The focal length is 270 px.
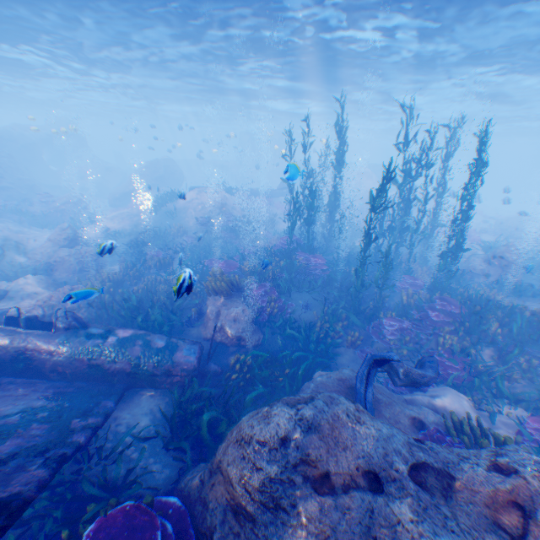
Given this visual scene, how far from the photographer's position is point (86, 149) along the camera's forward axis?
1564 inches

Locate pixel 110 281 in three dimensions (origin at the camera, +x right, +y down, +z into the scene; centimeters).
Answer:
(-735, 53, 1248)

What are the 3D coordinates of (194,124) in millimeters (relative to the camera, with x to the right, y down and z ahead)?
(-15514, -29901, 55469)

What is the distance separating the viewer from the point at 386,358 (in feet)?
18.9

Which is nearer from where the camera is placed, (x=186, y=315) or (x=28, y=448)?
(x=28, y=448)

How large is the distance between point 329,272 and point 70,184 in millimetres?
37664

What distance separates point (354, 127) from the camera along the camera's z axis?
4981 centimetres

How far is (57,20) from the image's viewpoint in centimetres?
1515

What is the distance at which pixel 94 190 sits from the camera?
117ft

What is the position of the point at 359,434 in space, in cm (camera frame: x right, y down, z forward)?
(144, 263, 432)

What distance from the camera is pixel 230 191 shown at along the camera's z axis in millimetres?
25141

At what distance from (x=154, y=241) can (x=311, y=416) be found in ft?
55.1

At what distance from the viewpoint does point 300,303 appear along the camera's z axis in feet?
36.6

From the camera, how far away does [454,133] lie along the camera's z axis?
46.7 feet

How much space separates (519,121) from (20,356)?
54.9 metres

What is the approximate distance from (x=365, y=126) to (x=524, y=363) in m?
48.9

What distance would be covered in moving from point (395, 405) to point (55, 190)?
40.2 metres

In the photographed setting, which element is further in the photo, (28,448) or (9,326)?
(9,326)

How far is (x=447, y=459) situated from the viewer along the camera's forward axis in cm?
401

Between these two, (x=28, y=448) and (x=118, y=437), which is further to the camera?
(x=118, y=437)

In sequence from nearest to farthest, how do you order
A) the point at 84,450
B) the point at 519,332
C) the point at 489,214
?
the point at 84,450 → the point at 519,332 → the point at 489,214

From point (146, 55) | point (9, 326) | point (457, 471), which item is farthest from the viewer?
point (146, 55)

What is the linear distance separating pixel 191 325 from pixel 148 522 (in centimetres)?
608
